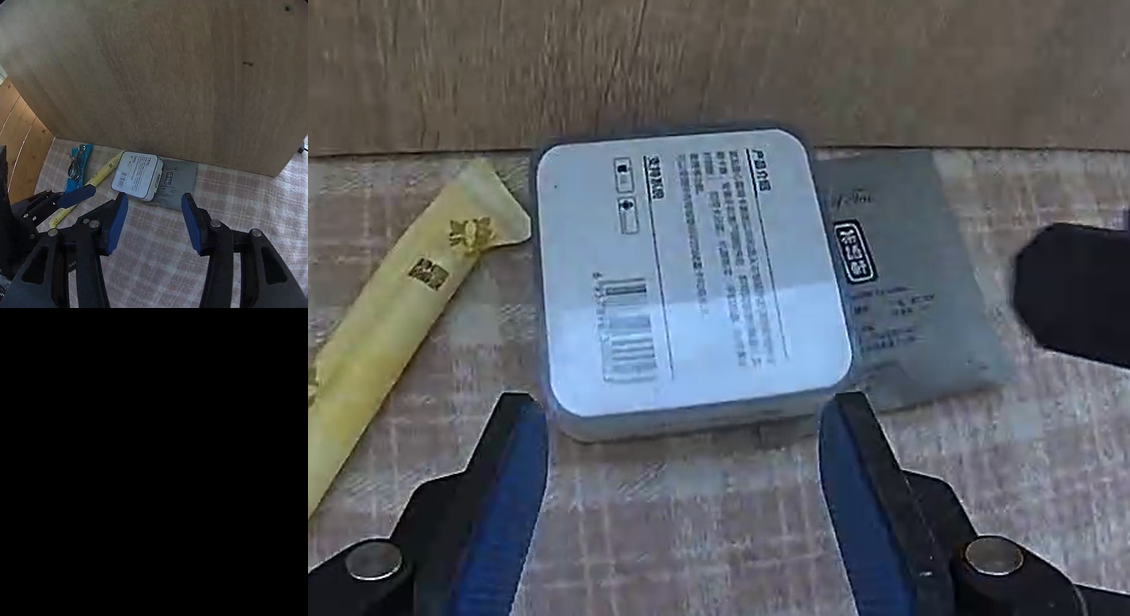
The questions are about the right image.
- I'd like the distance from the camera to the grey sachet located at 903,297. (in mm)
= 186
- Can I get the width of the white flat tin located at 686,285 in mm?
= 64
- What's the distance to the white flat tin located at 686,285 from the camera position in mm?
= 154
